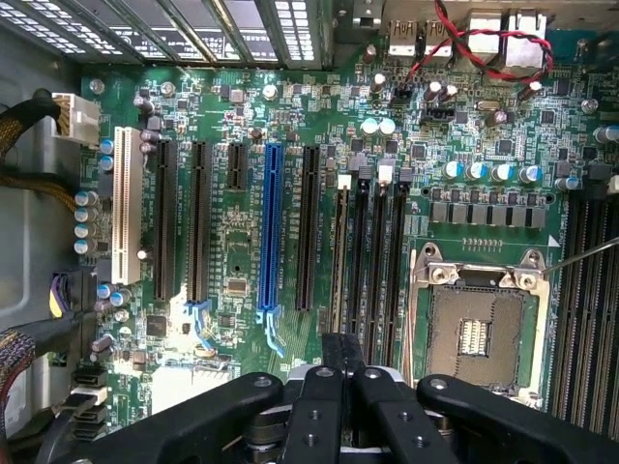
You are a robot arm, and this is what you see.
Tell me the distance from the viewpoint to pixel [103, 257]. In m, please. It's roughly 0.221 m from the lens.
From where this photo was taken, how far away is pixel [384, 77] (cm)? Depth: 19.4 cm.
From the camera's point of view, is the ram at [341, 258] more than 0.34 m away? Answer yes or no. no
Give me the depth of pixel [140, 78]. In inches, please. The depth is 8.4 in.
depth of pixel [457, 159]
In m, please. The depth is 0.205 m.
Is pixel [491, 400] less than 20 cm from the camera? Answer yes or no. yes
